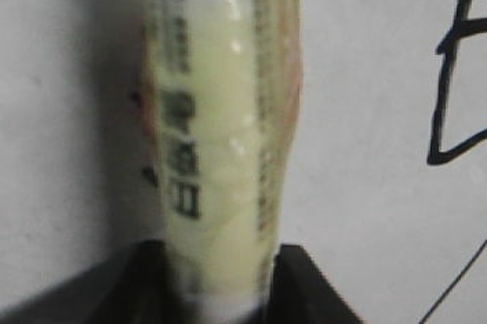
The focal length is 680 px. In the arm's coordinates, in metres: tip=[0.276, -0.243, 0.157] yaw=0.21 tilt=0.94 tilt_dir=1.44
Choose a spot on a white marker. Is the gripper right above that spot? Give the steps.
White marker: pixel (218, 115)
Spot straight below the gripper: (216, 293)
Offset right in the image ≈ -0.023 m
Offset up in the image ≈ 0.007 m
Image right, in the arm's axes = (cos(yaw), sin(yaw)) = (cos(0.21), sin(0.21)) = (0.978, 0.208)
Image up, in the arm's axes = (-sin(yaw), cos(yaw)) = (-0.208, 0.978)
Move = offset right × image right + offset up × image up = -0.023 × (0.978, 0.208) + 0.007 × (-0.208, 0.978) = (-0.024, 0.002) m
New position = tip + move = (0.276, -0.243) + (-0.024, 0.002) = (0.252, -0.241) m
Length of the move = √((-0.024)² + 0.002²) = 0.024 m
Lined up (within 0.02 m)? 0.024 ≥ 0.02, so no
